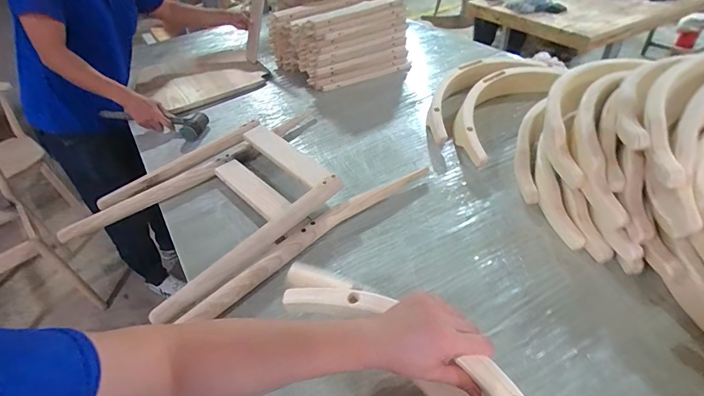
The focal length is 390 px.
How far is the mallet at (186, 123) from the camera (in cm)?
106.7
